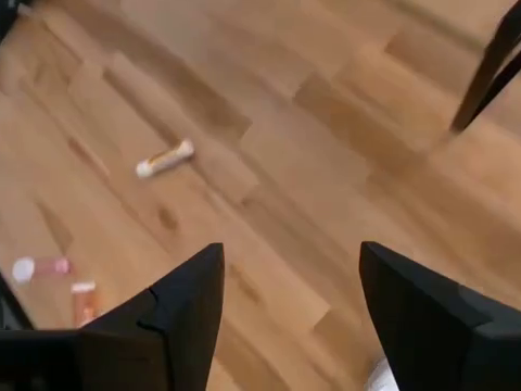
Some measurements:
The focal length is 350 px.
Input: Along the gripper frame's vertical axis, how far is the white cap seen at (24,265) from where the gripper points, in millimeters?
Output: Down 166 millimeters
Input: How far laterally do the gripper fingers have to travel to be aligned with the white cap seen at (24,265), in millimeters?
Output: Left 294 millimeters
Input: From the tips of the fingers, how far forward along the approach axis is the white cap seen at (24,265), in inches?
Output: 10.2 inches
